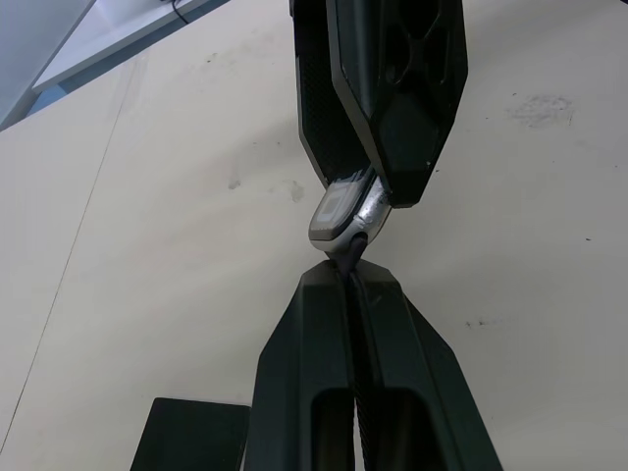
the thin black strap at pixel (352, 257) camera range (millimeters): 84
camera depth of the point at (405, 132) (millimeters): 85
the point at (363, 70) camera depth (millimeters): 81
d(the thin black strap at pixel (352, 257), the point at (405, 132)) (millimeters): 30
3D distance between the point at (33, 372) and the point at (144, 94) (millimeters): 323
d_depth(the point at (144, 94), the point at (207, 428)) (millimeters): 279
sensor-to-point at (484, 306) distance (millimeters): 155
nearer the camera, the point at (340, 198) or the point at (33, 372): point at (340, 198)
